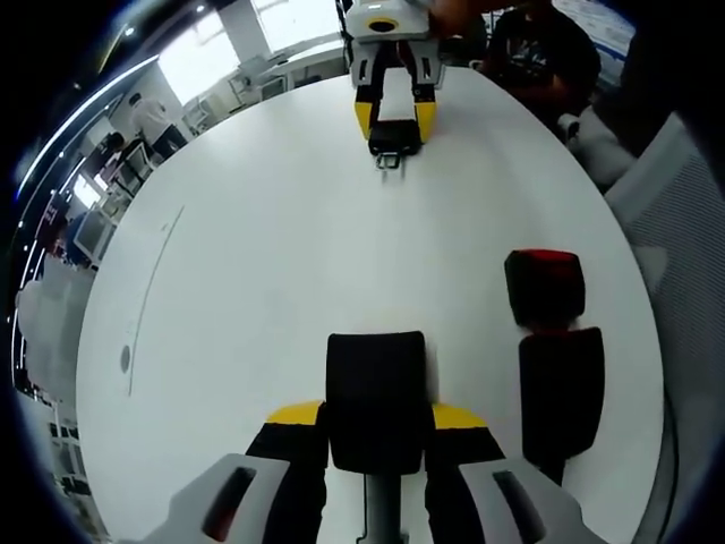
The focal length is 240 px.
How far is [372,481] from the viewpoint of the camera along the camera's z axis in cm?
9.6

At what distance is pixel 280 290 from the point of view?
0.176 metres

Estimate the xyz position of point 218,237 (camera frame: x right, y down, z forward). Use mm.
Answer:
(-173, -58, 220)

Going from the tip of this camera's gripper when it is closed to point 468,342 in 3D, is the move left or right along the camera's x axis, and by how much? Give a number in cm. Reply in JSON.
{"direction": "right", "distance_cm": 5.4}

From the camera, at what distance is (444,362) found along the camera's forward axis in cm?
13.6

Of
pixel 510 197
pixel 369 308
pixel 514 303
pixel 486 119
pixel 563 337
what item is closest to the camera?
pixel 563 337

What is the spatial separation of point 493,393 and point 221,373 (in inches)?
7.70

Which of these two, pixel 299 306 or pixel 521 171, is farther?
pixel 521 171

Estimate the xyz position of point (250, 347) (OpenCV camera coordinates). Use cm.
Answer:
(-9.3, 4.3, 16.0)

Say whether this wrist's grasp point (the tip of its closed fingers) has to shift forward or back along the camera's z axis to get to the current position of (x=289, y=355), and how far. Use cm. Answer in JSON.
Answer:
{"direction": "forward", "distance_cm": 3.7}

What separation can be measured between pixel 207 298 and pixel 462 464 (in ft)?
0.759

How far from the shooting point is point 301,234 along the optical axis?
196 millimetres

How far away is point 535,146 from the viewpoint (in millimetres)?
207

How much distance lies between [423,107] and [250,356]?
0.272 m

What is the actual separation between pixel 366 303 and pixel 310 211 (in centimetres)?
10.7

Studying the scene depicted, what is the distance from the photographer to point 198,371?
15.8 cm

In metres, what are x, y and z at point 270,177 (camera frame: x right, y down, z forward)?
(-0.126, -0.136, 0.247)

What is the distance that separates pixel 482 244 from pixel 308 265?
0.435ft

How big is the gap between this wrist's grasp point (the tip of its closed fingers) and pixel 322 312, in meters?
0.075

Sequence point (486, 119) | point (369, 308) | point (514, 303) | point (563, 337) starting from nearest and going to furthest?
point (563, 337) < point (514, 303) < point (369, 308) < point (486, 119)

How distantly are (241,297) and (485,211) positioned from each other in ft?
0.705

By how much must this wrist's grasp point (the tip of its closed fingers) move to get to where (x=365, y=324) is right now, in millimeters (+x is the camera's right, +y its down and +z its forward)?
(-10, -36, 38)

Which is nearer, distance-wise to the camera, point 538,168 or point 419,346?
point 419,346

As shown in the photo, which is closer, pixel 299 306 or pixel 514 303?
pixel 514 303

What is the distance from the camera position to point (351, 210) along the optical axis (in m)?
0.197

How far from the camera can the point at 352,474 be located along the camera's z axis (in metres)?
0.115

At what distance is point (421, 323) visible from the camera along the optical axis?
0.486 ft
